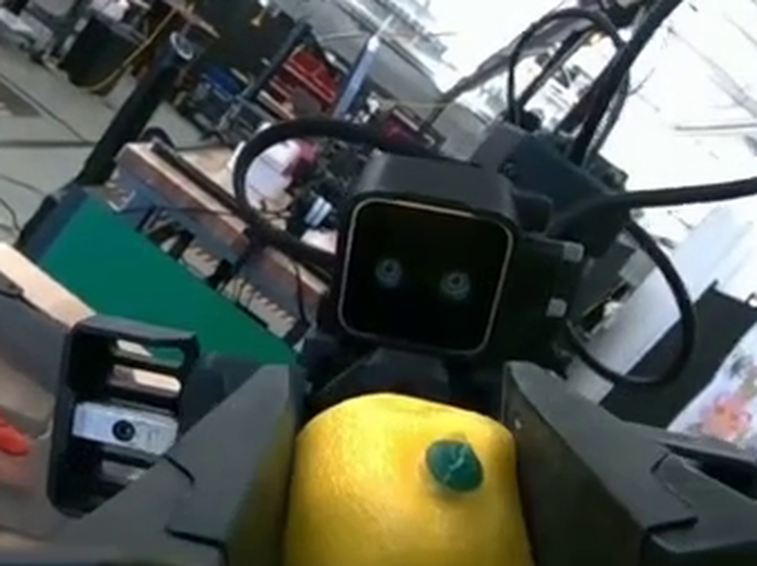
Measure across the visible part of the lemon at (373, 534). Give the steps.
Real size ≈ 2.9 cm
Edges: (285, 534), (527, 534)
Size in pixels = 527 - 285 = 242 px
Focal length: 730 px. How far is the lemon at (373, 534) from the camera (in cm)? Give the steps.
Depth = focal length * real size / size in pixels = 730 * 2.9 / 242 = 8.7 cm
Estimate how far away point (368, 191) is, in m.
0.19
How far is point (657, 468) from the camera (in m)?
0.07
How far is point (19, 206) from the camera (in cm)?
319.0
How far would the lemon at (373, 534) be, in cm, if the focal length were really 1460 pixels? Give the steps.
Depth = focal length * real size / size in pixels = 1460 * 2.9 / 242 = 17.5 cm
